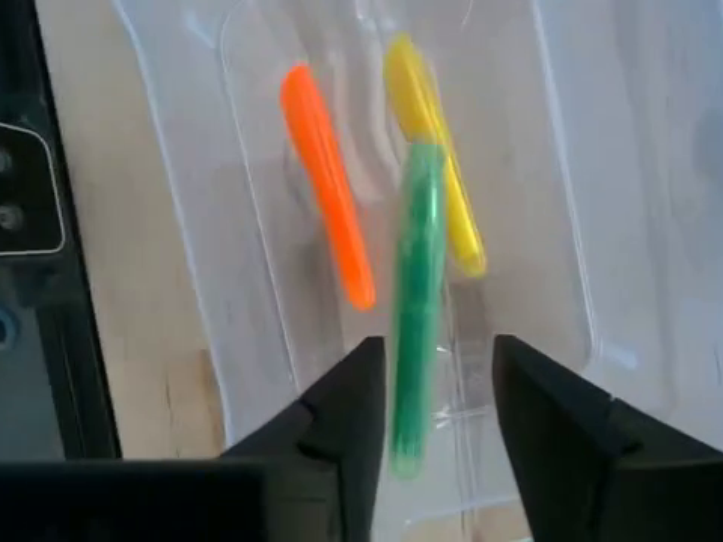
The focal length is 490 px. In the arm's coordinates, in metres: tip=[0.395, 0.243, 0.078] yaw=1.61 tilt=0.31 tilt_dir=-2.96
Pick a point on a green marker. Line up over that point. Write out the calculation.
Green marker: at (416, 301)
Spot straight below the gripper: (431, 310)
Gap right in the image ~ -0.006 m
Gap up in the image ~ 0.008 m
Image right, in the arm's axes = (cos(yaw), sin(yaw)) = (cos(1.61), sin(1.61)) = (-0.039, 0.999)
Image up, in the arm's axes = (-sin(yaw), cos(yaw)) = (-0.999, -0.039)
Move = gap right * image right + gap up * image up = -0.006 * (-0.039, 0.999) + 0.008 * (-0.999, -0.039) = (-0.008, -0.006) m
Target = tip + move = (0.395, 0.243) + (-0.008, -0.006) = (0.387, 0.237) m
Length of the move = sqrt((-0.008)**2 + (-0.006)**2) = 0.010 m
Already lined up (within 0.02 m)? 0.010 < 0.02, so yes
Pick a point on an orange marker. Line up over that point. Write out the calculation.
Orange marker: at (329, 179)
Spot straight below the gripper: (431, 310)
Gap right in the image ~ -0.037 m
Gap up in the image ~ 0.047 m
Image right, in the arm's axes = (cos(yaw), sin(yaw)) = (cos(1.61), sin(1.61)) = (-0.039, 0.999)
Image up, in the arm's axes = (-sin(yaw), cos(yaw)) = (-0.999, -0.039)
Move = gap right * image right + gap up * image up = -0.037 * (-0.039, 0.999) + 0.047 * (-0.999, -0.039) = (-0.046, -0.039) m
Target = tip + move = (0.395, 0.243) + (-0.046, -0.039) = (0.349, 0.204) m
Length of the move = sqrt((-0.046)**2 + (-0.039)**2) = 0.060 m
Already lined up (within 0.02 m)? 0.060 >= 0.02, so no
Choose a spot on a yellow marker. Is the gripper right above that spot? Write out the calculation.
Yellow marker: at (420, 107)
Spot straight below the gripper: (431, 310)
Gap right in the image ~ -0.005 m
Gap up in the image ~ 0.075 m
Image right, in the arm's axes = (cos(yaw), sin(yaw)) = (cos(1.61), sin(1.61)) = (-0.039, 0.999)
Image up, in the arm's axes = (-sin(yaw), cos(yaw)) = (-0.999, -0.039)
Move = gap right * image right + gap up * image up = -0.005 * (-0.039, 0.999) + 0.075 * (-0.999, -0.039) = (-0.075, -0.008) m
Target = tip + move = (0.395, 0.243) + (-0.075, -0.008) = (0.320, 0.235) m
Length of the move = sqrt((-0.075)**2 + (-0.008)**2) = 0.075 m
Lined up (within 0.02 m)? 0.075 >= 0.02, so no
